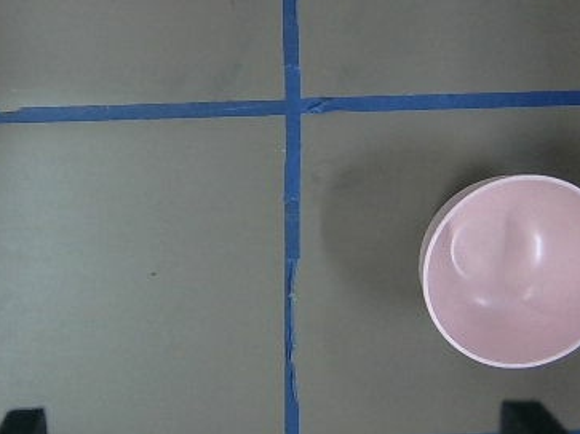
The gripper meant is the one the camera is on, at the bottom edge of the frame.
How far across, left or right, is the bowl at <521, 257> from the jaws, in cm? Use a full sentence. To line the gripper up with the bowl at <521, 257>, it needs to move 18.8 centimetres right.
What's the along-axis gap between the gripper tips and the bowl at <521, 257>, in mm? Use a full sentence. The approach-axis offset between the TCP and the bowl at <521, 257> is 328 millimetres.
